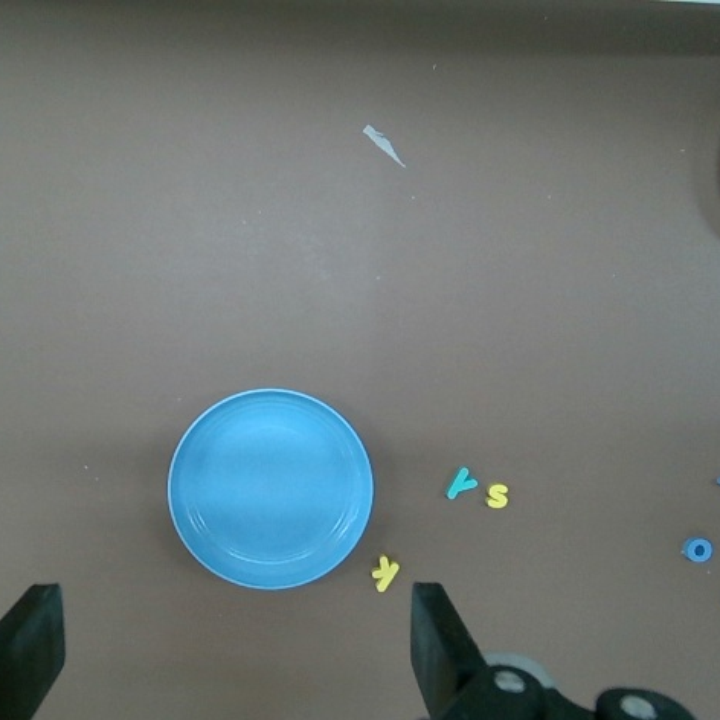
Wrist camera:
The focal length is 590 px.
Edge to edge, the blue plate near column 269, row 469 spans 195 mm.
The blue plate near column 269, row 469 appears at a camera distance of 587 mm.
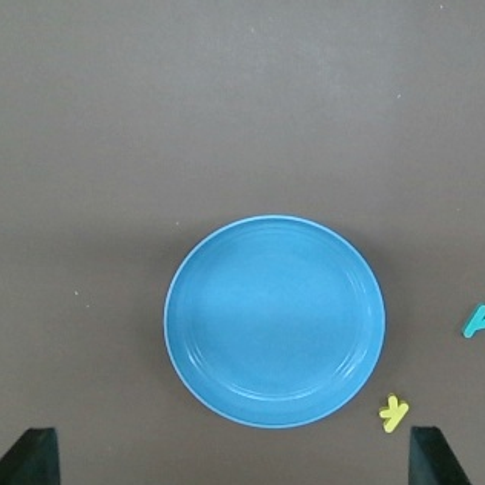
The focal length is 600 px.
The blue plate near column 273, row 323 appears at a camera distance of 551 mm.
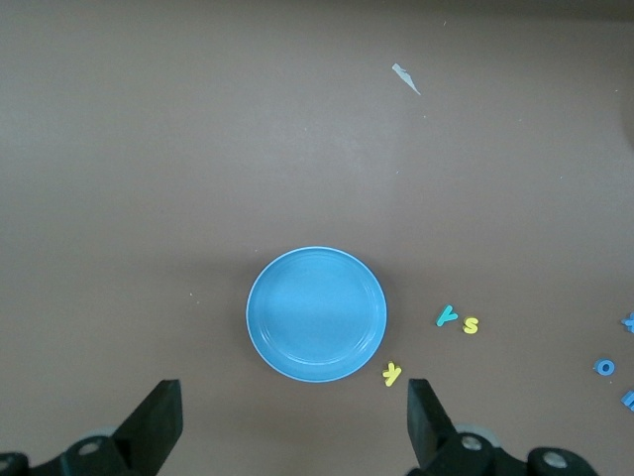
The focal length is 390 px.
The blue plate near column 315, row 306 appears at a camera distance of 558 mm.
